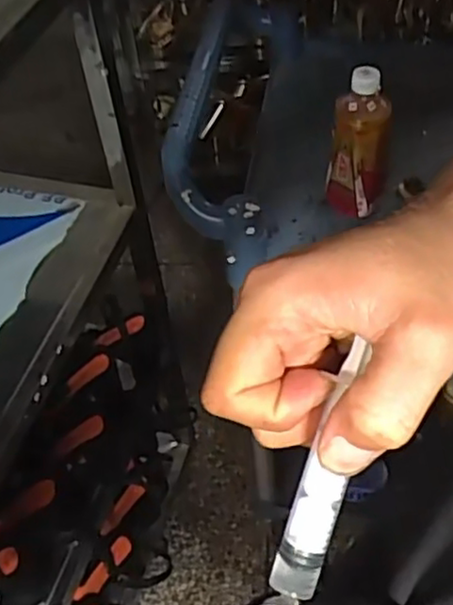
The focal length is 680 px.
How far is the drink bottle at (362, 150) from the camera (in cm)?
79.4
